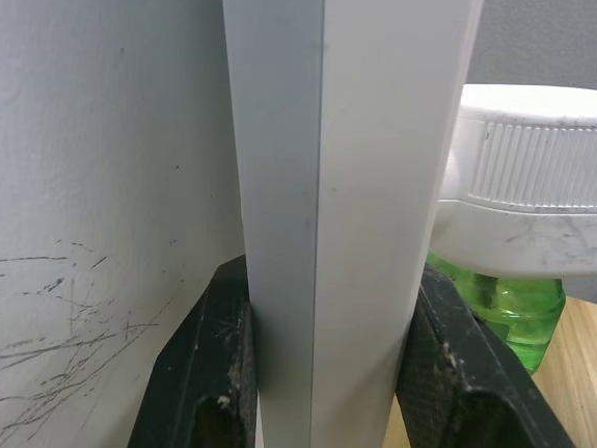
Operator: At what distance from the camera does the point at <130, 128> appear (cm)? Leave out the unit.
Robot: 8.3
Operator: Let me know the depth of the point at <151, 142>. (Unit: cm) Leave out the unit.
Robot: 8.8
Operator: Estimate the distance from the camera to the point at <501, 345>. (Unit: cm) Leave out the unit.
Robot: 6.4
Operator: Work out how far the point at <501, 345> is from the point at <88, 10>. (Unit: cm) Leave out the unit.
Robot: 8.9
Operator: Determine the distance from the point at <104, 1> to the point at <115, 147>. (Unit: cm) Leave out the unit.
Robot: 2.6
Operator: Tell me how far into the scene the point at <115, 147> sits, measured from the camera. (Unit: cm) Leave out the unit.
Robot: 8.1
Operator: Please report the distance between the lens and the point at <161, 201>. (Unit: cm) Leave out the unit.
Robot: 9.5
